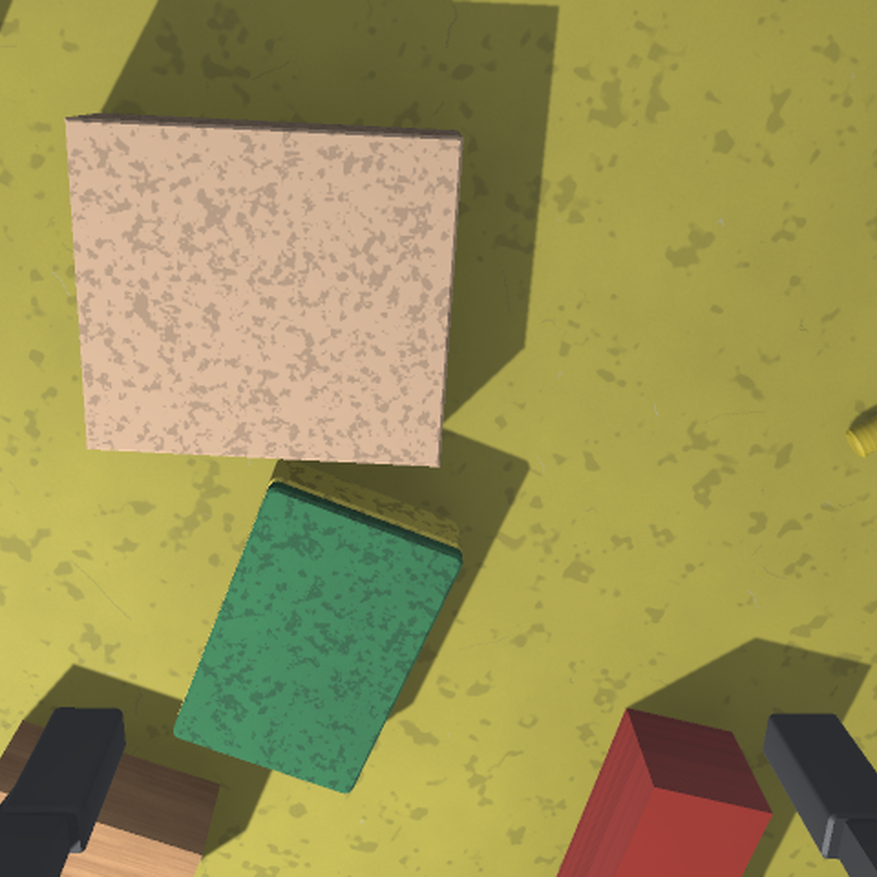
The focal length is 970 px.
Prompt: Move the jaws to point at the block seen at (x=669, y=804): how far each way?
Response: Just 7.6 centimeters to the right and 11.2 centimeters down.

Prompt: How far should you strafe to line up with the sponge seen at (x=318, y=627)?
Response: Roughly 2.8 centimeters to the left for the sponge seen at (x=318, y=627).

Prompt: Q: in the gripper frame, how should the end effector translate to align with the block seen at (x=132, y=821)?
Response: Move 8.9 centimeters to the left and 13.1 centimeters down.

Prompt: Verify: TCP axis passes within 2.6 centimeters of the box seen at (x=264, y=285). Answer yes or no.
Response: No

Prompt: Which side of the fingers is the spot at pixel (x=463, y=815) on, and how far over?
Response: Roughly 1.9 centimeters to the right.

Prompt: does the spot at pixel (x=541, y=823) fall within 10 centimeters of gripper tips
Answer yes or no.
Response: No

